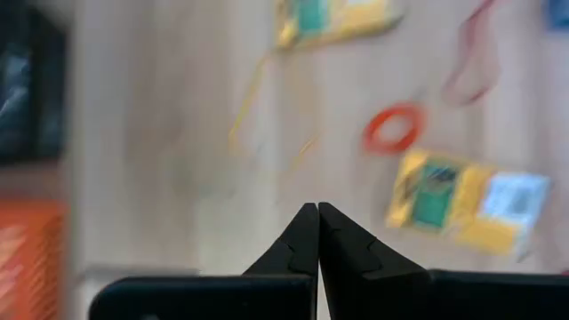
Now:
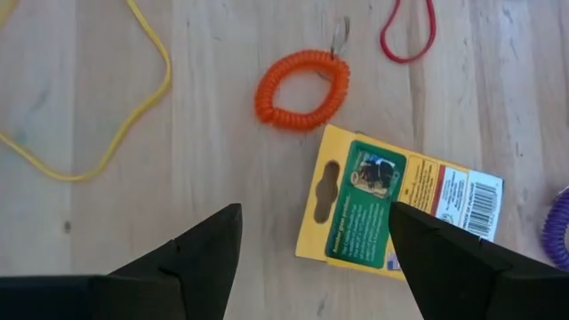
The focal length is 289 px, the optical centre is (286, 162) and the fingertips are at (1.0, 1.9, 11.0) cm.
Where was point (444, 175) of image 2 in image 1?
[491, 181]
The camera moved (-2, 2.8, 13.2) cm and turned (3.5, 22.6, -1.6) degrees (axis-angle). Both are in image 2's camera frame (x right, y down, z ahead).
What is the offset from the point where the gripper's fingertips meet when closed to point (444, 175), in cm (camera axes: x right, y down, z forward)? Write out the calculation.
In image 1: (491, 181)
Lens distortion: small
With the camera's turn undone = (491, 181) rotated by (-3.5, -22.6, 1.6) degrees = (351, 198)
Disparity in x = 351 - 444 = -93 px
Pixels from centre = 351 - 286 = 65 px
Depth = (focal length * move right - pixels from centre * move ahead) / disparity = (289 * (-2) - 65 * 13.2) / (-93) = (-578 - 858) / (-93) = -1436 / (-93) = 15.4 cm
Right of the camera = (x - centre x) * depth / focal length = (444 - 286) * 15.4 / 289 = 8.4 cm
Down from the camera = (y - centre y) * depth / focal length = (175 - 162) * 15.4 / 289 = 0.7 cm
From the fingertips = (right, down, depth) - fingertips = (8.4, 0.7, 15.4) - (1.0, 1.9, 11.0) = (7.4, -1.2, 4.4) cm
Is that point where the fingertips would close? no
